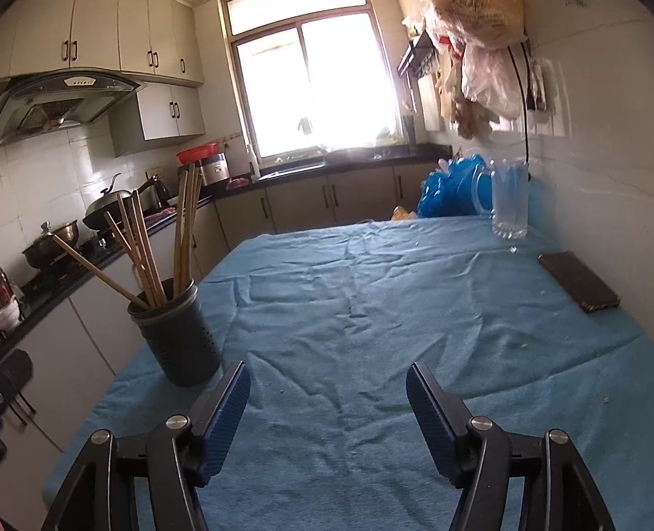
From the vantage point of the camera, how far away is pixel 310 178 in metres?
1.529

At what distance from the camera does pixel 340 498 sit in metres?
0.142

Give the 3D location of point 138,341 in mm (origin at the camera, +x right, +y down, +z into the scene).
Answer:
(-769, 290, 941)

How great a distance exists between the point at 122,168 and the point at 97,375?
4.517ft

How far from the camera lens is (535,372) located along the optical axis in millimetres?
199

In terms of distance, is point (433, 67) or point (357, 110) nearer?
point (433, 67)

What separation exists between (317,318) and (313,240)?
296 mm

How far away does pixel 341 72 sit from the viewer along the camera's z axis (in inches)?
69.11

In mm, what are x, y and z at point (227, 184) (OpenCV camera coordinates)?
(-638, -534, 1717)

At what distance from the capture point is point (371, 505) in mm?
133

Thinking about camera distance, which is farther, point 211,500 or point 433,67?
point 433,67

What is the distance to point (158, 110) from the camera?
139.6 centimetres

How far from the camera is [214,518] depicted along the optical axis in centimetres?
12.8

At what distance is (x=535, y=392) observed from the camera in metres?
0.179

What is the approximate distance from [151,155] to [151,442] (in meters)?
2.247

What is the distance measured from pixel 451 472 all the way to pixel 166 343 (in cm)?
26.7

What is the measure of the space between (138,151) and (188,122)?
0.432 meters

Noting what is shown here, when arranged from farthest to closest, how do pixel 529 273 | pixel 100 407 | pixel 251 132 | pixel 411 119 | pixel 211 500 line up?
pixel 251 132
pixel 411 119
pixel 529 273
pixel 100 407
pixel 211 500

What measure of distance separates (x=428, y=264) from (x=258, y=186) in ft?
4.464

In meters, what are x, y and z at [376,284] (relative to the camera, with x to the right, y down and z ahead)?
(0.071, 0.027, 0.400)

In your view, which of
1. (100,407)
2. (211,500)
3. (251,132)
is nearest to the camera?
(211,500)

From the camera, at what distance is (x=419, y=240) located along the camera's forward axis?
523mm

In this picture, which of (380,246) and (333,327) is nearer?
(333,327)
